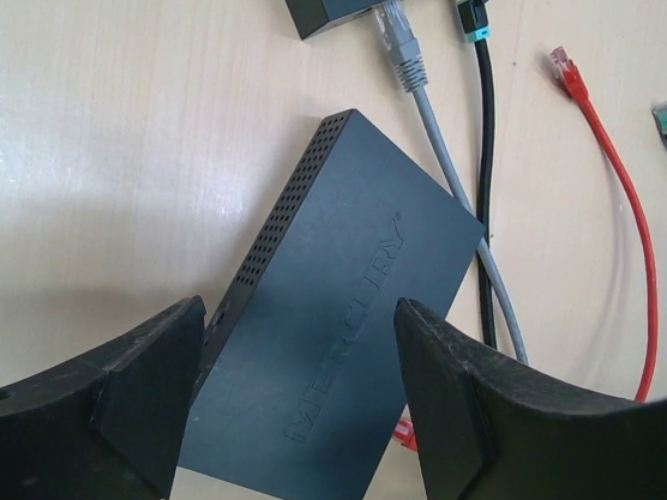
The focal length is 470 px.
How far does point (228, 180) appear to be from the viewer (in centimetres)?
19.8

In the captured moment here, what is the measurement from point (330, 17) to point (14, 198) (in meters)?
0.14

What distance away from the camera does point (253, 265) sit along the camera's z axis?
0.19 m

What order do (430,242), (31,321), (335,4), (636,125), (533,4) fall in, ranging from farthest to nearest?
(636,125) → (533,4) → (430,242) → (335,4) → (31,321)

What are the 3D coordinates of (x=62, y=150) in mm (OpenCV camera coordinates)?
(-97, -36, 165)

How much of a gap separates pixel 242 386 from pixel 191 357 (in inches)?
2.01

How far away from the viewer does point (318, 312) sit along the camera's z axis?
19.6 cm

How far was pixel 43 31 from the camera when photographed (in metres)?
0.16

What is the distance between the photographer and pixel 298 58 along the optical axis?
212 millimetres

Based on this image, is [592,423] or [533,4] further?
[533,4]

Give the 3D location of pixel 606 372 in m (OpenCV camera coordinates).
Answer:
(0.211, 0.095, 0.365)

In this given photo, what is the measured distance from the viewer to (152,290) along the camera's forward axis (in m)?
0.18

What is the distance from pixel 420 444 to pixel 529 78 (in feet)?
0.84

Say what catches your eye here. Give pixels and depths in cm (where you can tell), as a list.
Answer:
- grey plug (401,46): 22.2 cm
- black cable (485,106)

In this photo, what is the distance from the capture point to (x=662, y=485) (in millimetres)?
41

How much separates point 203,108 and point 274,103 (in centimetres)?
3.2

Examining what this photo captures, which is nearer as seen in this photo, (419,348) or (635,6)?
(419,348)

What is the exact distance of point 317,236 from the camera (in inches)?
7.62
